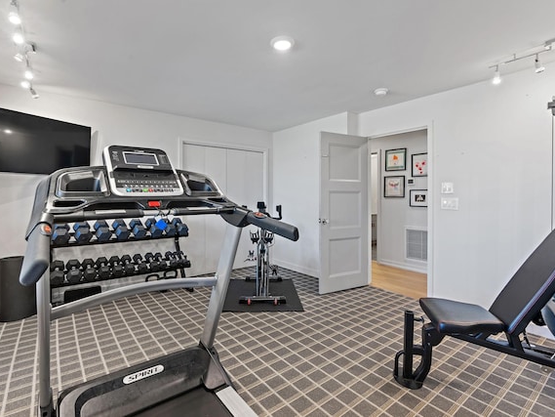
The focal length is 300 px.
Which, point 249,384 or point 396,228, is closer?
point 249,384

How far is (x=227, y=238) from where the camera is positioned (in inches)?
73.1

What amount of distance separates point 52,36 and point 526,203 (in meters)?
4.26

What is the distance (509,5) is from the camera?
189cm

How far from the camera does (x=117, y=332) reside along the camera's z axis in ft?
8.74

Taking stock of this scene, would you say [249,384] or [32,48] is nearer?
[249,384]

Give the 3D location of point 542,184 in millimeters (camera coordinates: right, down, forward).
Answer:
(2403, -221, 2792)

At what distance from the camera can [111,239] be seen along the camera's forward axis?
11.0 feet

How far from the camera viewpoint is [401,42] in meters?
2.33

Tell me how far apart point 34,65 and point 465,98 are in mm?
4282

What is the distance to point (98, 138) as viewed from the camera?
366 cm

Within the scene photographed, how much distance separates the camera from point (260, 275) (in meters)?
3.61

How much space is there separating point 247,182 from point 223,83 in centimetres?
218

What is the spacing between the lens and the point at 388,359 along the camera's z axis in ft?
7.54

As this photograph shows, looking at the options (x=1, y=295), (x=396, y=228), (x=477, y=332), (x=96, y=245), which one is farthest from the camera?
(x=396, y=228)

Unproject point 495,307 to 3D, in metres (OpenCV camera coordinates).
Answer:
(1.50, 0.68, 2.12)

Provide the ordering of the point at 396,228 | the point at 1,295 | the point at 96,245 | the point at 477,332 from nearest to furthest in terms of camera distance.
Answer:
the point at 477,332, the point at 1,295, the point at 96,245, the point at 396,228

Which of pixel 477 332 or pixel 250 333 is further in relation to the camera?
pixel 250 333

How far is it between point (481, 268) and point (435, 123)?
1663 mm

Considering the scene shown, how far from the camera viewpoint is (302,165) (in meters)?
4.84

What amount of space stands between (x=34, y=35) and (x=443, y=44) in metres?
3.10

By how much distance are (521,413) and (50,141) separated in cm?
449

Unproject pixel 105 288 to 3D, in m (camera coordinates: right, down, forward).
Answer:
(-2.15, 1.00, 3.64)
